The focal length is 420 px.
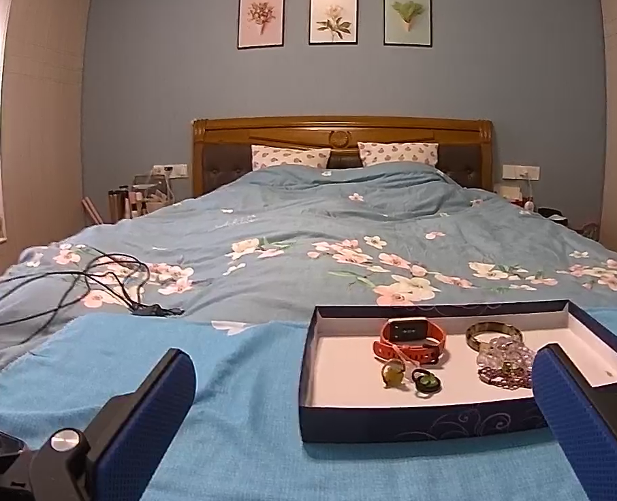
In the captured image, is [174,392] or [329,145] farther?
[329,145]

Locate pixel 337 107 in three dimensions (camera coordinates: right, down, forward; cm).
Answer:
(16.1, -85.1, 240.7)

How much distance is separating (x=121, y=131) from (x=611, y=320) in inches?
113.95

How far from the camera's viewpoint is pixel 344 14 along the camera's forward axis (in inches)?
88.99

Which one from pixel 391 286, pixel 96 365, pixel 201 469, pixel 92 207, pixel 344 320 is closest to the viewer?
pixel 201 469

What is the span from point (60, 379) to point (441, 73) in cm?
249.9

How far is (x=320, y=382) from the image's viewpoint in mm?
356

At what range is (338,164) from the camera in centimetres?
232.2

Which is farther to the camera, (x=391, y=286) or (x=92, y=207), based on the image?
(x=92, y=207)

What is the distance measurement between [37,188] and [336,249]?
7.374 ft

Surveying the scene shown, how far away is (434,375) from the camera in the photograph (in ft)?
1.12

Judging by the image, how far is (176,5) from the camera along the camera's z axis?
7.735ft

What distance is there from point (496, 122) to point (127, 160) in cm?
242.9

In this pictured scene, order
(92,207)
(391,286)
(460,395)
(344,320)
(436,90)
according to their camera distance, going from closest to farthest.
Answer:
(460,395) → (344,320) → (391,286) → (436,90) → (92,207)

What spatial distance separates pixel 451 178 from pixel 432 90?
563 mm

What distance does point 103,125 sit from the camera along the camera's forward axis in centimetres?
260.9

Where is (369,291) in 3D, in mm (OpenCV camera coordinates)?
(102, 69, 699)

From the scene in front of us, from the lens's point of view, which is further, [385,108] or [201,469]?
[385,108]

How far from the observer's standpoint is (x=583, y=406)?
7.3cm

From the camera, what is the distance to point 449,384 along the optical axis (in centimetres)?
33.9

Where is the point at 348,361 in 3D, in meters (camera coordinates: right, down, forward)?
(0.036, 0.106, 0.391)

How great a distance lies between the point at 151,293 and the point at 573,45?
9.137 feet

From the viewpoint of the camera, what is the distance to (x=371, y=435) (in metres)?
0.27
